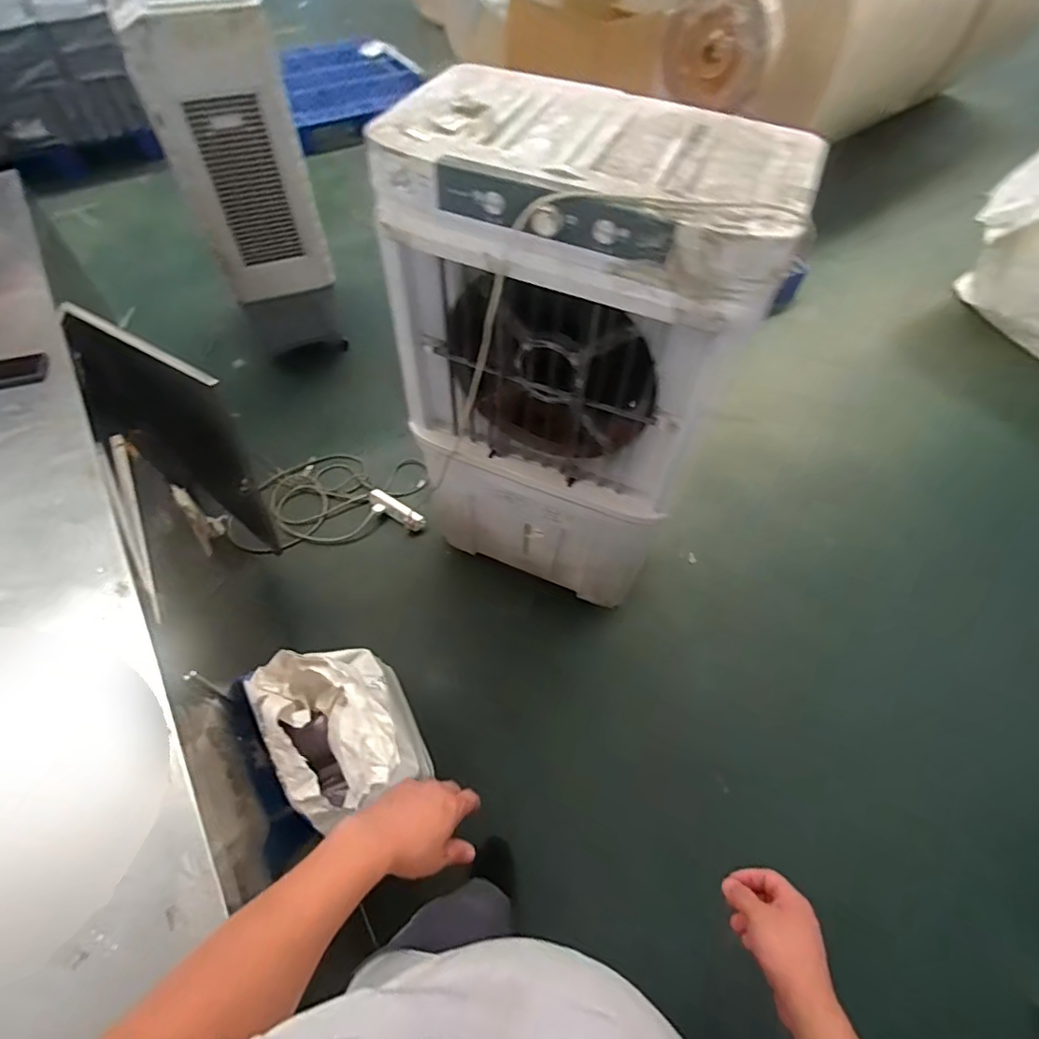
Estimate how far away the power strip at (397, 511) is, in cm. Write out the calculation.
Endpoints: (368, 495), (425, 528)
True span ≈ 22.8 cm
Span in pixels = √((425 - 368)² + (528 - 495)²) = 66 px
Focal length ≈ 540 px
Depth = focal length · true span / span in pixels = 540 · 22.8 / 66 = 186.5 cm
